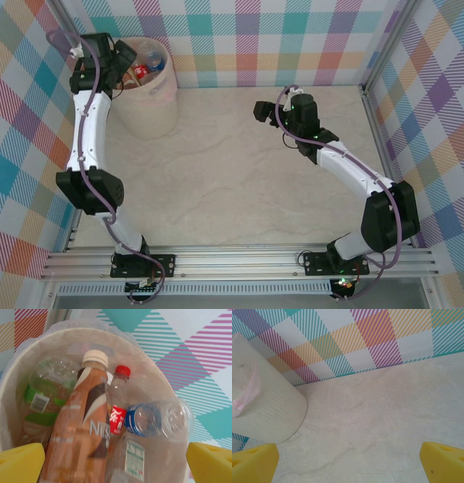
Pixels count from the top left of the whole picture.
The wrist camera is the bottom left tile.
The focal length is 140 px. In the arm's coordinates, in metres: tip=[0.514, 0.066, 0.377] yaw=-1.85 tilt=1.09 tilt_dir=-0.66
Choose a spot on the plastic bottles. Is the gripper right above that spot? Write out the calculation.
Plastic bottles: at (87, 428)
Where the gripper would land: (89, 456)
Error right in the picture ≈ -0.005 m
Error up in the picture ≈ 0.021 m
Picture right, in the arm's axes = (cos(yaw), sin(yaw)) = (cos(-1.85), sin(-1.85)) = (-0.276, -0.961)
Picture up, in the arm's axes = (-sin(yaw), cos(yaw)) = (0.961, -0.276)
Move = error right × picture right + error up × picture up = -0.005 × (-0.276, -0.961) + 0.021 × (0.961, -0.276) = (0.022, -0.001) m
Goal = tip + move = (0.514, 0.066) + (0.022, -0.001) = (0.536, 0.065) m
Distance to move = √(0.022² + (-0.001)²) = 0.022 m
Lined up (within 0.02 m)? 0.022 ≥ 0.02, so no
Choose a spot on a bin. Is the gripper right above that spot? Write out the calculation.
Bin: at (145, 370)
Where the gripper would land: (89, 456)
Error right in the picture ≈ 0.114 m
Error up in the picture ≈ 0.160 m
Picture right, in the arm's axes = (cos(yaw), sin(yaw)) = (cos(-1.85), sin(-1.85)) = (-0.276, -0.961)
Picture up, in the arm's axes = (-sin(yaw), cos(yaw)) = (0.961, -0.276)
Move = error right × picture right + error up × picture up = 0.114 × (-0.276, -0.961) + 0.160 × (0.961, -0.276) = (0.122, -0.154) m
Goal = tip + move = (0.514, 0.066) + (0.122, -0.154) = (0.636, -0.088) m
Distance to move = √(0.122² + (-0.154)²) = 0.196 m
Lined up (within 0.02 m)? 0.196 ≥ 0.02, so no
